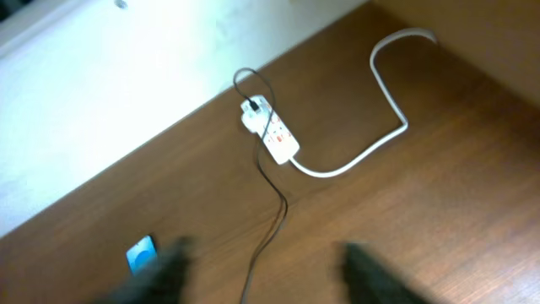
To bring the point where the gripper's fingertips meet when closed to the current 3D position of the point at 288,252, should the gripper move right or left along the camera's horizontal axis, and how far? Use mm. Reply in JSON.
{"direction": "right", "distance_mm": 43}

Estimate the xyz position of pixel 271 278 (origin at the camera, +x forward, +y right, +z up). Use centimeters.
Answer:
(53.6, 0.7, -24.8)

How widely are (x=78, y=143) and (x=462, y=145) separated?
35.40 inches

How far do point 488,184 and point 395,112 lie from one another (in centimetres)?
22.2

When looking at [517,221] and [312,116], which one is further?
[312,116]

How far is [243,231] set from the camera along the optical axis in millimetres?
596

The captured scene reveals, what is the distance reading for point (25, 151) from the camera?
0.658 metres

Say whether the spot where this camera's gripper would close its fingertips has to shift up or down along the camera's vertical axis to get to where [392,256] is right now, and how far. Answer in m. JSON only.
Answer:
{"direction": "down", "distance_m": 0.153}

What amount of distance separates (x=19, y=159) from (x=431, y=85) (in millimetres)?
995

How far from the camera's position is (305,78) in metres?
0.740

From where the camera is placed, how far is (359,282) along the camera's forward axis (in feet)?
0.248

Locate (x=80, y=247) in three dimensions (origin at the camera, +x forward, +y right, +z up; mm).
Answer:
(710, -490, -252)

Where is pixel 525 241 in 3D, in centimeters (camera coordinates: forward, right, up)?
(44.5, 42.2, -14.6)

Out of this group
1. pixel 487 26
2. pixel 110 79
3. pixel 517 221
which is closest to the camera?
pixel 517 221

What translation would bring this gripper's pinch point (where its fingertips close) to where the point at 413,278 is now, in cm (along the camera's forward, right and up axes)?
(37.2, 25.0, -18.3)

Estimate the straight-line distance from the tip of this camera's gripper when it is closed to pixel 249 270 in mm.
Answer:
506

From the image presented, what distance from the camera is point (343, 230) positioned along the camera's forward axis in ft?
1.756

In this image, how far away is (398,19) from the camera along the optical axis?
73.6cm

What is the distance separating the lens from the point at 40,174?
2.369 ft

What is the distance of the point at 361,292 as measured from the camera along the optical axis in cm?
7.6

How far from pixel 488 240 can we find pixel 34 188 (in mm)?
1055

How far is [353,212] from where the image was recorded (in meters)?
0.545

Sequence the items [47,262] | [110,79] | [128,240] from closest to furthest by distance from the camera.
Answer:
[110,79] < [128,240] < [47,262]

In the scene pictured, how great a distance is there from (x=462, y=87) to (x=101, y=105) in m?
0.836

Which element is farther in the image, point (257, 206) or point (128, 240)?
point (128, 240)

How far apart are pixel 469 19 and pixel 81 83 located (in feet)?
2.759

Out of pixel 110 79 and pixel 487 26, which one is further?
pixel 110 79
